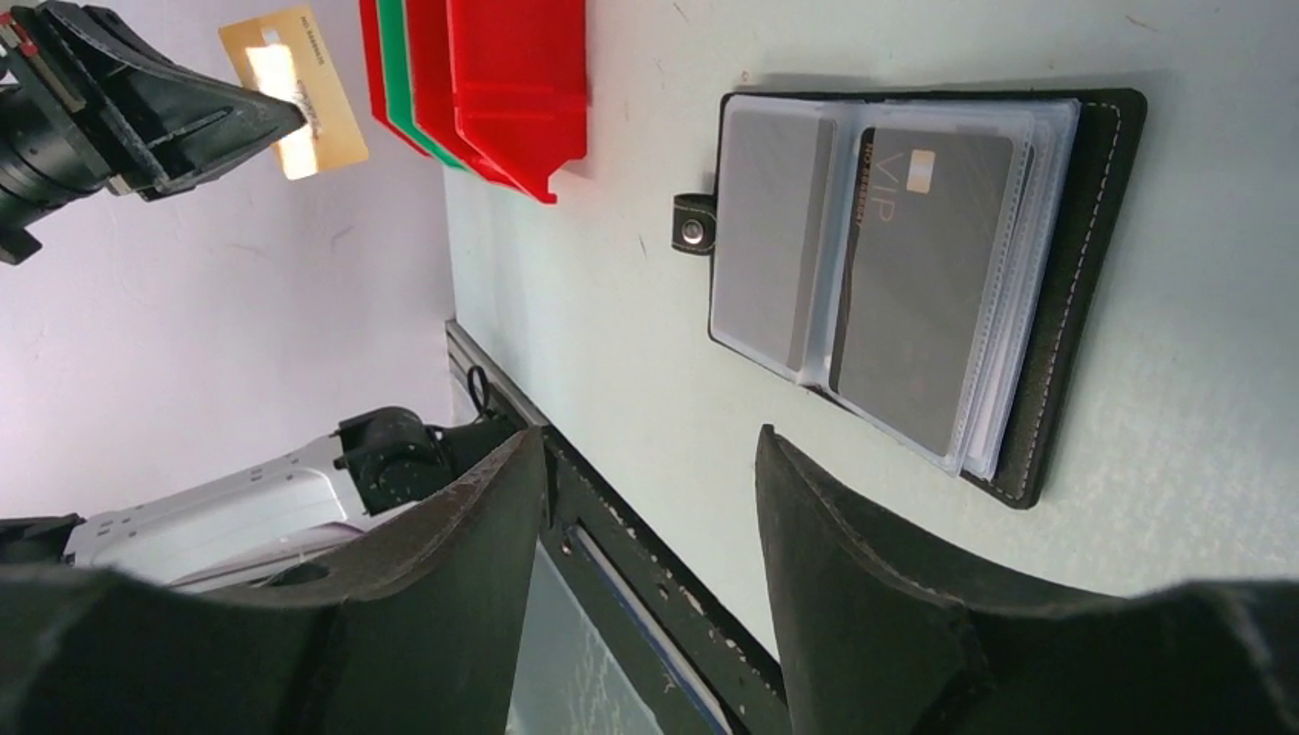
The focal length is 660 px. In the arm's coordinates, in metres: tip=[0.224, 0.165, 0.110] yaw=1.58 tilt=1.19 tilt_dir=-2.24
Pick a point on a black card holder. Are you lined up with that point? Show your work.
Black card holder: pixel (1111, 118)
Where the gripper would land, going straight down: (922, 389)
Error right in the picture ≈ 0.037 m
Error up in the picture ≈ 0.071 m
Picture right, in the arm's axes = (cos(yaw), sin(yaw)) = (cos(1.58), sin(1.58)) = (-0.009, 1.000)
Picture up, in the arm's axes = (-sin(yaw), cos(yaw)) = (-1.000, -0.009)
Move = error right · picture right + error up · picture up = 0.037 · (-0.009, 1.000) + 0.071 · (-1.000, -0.009) = (-0.071, 0.036) m
Goal = tip + move = (0.224, 0.165) + (-0.071, 0.036) = (0.153, 0.201) m
Distance to move = √((-0.071)² + 0.036²) = 0.080 m
Lined up (within 0.02 m)? 0.080 ≥ 0.02, so no
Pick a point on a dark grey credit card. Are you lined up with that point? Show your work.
Dark grey credit card: pixel (932, 175)
Where the gripper would land, going straight down: (922, 389)
Error right in the picture ≈ -0.004 m
Error up in the picture ≈ 0.059 m
Picture right, in the arm's axes = (cos(yaw), sin(yaw)) = (cos(1.58), sin(1.58)) = (-0.009, 1.000)
Picture up, in the arm's axes = (-sin(yaw), cos(yaw)) = (-1.000, -0.009)
Move = error right · picture right + error up · picture up = -0.004 · (-0.009, 1.000) + 0.059 · (-1.000, -0.009) = (-0.059, -0.005) m
Goal = tip + move = (0.224, 0.165) + (-0.059, -0.005) = (0.165, 0.160) m
Distance to move = √((-0.059)² + (-0.005)²) = 0.059 m
Lined up (within 0.02 m)? 0.059 ≥ 0.02, so no
